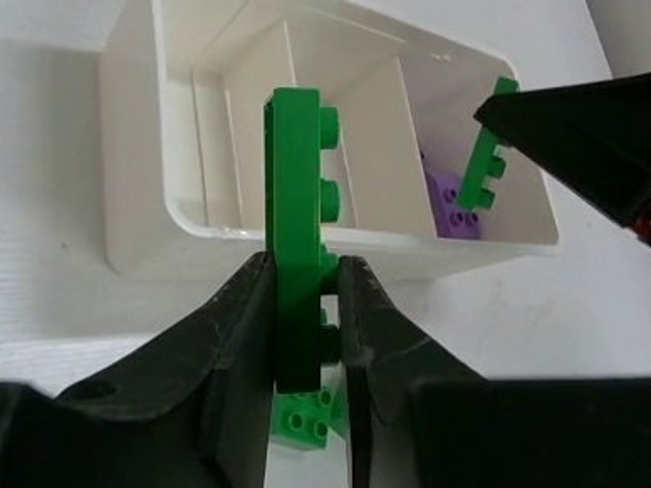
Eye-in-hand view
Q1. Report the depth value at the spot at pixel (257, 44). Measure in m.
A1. 0.361 meters

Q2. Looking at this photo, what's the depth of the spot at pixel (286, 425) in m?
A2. 0.330 meters

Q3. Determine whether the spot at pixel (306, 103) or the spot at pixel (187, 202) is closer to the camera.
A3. the spot at pixel (306, 103)

